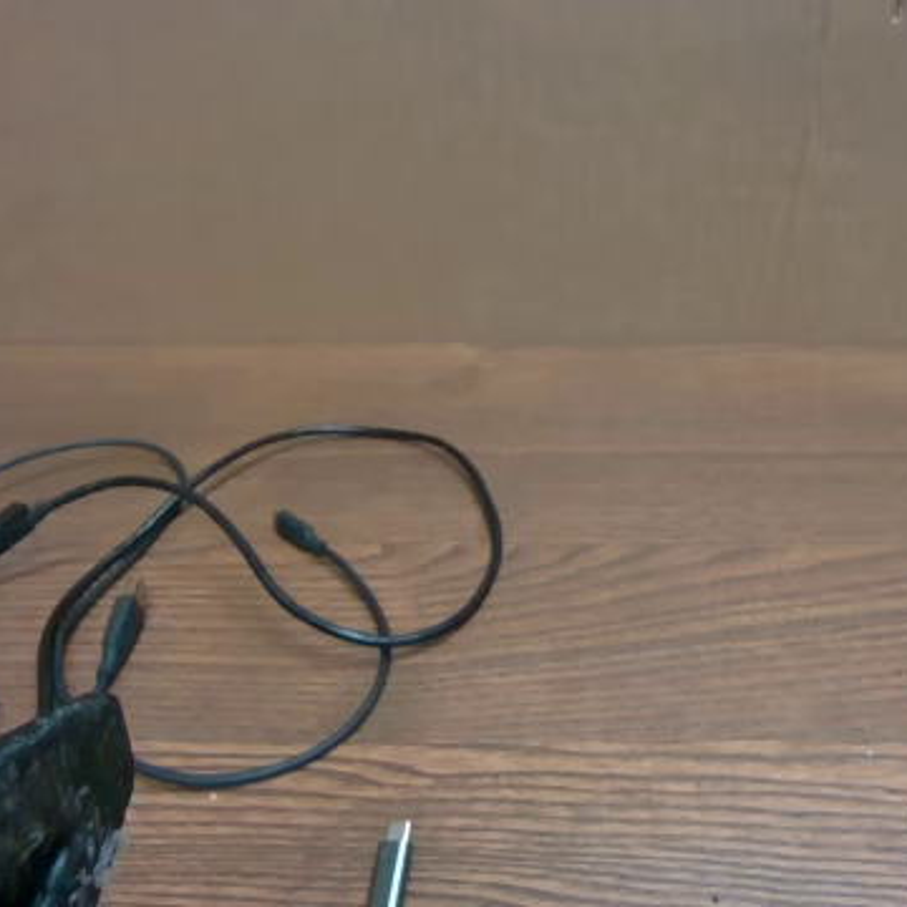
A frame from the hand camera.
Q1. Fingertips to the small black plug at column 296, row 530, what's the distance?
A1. 32.7 centimetres

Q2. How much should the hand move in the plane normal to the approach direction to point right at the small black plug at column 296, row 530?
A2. left by 12.0 centimetres and down by 13.6 centimetres

